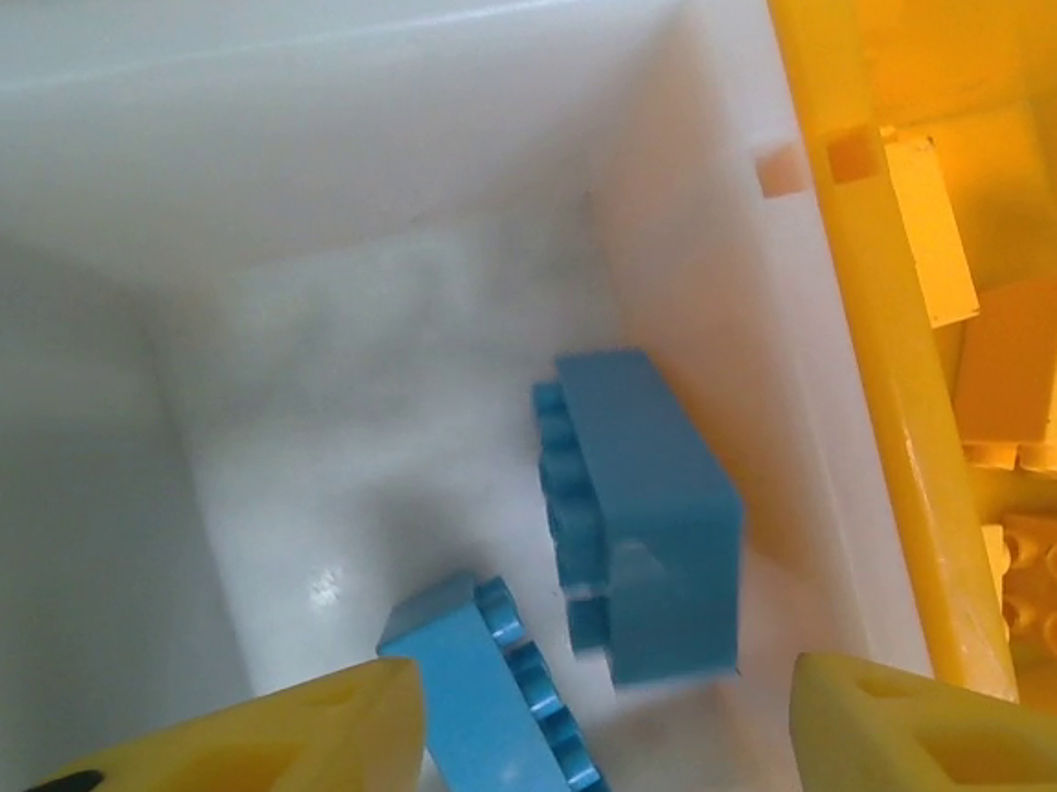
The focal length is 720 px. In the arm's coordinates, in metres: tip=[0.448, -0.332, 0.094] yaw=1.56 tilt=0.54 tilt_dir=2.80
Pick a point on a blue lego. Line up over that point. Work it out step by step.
Blue lego: pixel (528, 787)
Spot straight below the gripper: (591, 662)
Error right in the picture ≈ -0.008 m
Error up in the picture ≈ -0.028 m
Picture right, in the arm's axes = (cos(yaw), sin(yaw)) = (cos(1.56), sin(1.56)) = (0.011, 1.000)
Picture up, in the arm's axes = (-sin(yaw), cos(yaw)) = (-1.000, 0.011)
Move = error right × picture right + error up × picture up = -0.008 × (0.011, 1.000) + (-0.028) × (-1.000, 0.011) = (0.028, -0.008) m
Target = tip + move = (0.448, -0.332) + (0.028, -0.008) = (0.476, -0.340) m
Length of the move = √(0.028² + (-0.008)²) = 0.029 m
Lined up to begin with (within 0.02 m)? 0.029 ≥ 0.02, so no
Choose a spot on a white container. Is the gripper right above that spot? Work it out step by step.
White container: pixel (313, 221)
Spot straight below the gripper: (591, 662)
Error right in the picture ≈ -0.047 m
Error up in the picture ≈ 0.076 m
Picture right, in the arm's axes = (cos(yaw), sin(yaw)) = (cos(1.56), sin(1.56)) = (0.011, 1.000)
Picture up, in the arm's axes = (-sin(yaw), cos(yaw)) = (-1.000, 0.011)
Move = error right × picture right + error up × picture up = -0.047 × (0.011, 1.000) + 0.076 × (-1.000, 0.011) = (-0.077, -0.046) m
Target = tip + move = (0.448, -0.332) + (-0.077, -0.046) = (0.371, -0.378) m
Length of the move = √((-0.077)² + (-0.046)²) = 0.090 m
Lined up (within 0.02 m)? 0.090 ≥ 0.02, so no
